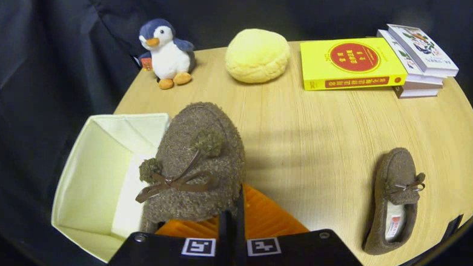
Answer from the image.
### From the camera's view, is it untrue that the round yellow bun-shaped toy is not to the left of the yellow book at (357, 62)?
yes

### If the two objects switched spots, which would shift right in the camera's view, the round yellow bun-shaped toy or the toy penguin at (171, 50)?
the toy penguin

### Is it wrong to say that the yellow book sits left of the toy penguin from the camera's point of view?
yes

